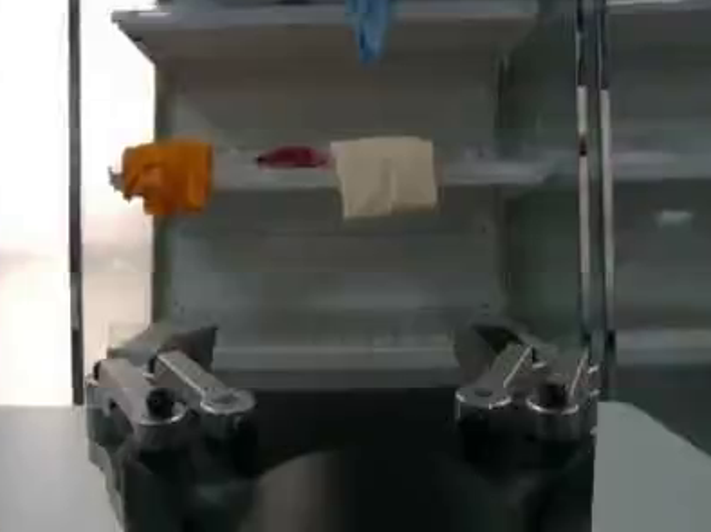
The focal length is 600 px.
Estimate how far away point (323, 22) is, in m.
1.237
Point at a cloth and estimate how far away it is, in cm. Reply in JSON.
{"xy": [385, 166], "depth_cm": 118.5}
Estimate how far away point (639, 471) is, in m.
0.485
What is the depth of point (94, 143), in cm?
182.7
